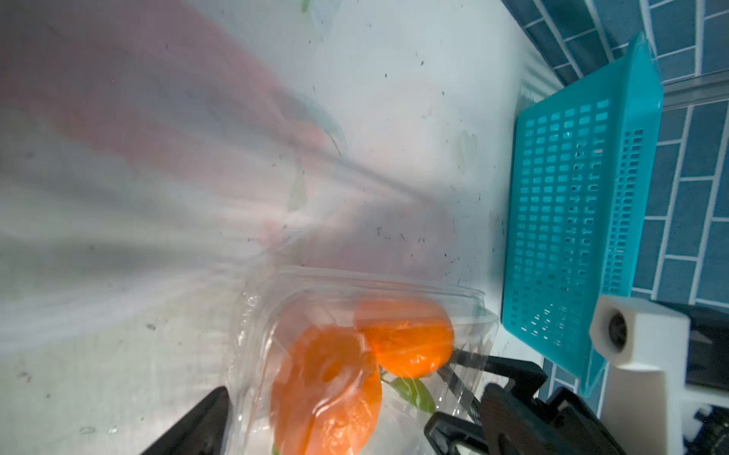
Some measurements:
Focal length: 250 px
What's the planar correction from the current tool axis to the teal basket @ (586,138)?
Right 9.4 in / up 2.4 in.

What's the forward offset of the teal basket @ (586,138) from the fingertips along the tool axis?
About 8.6 in.

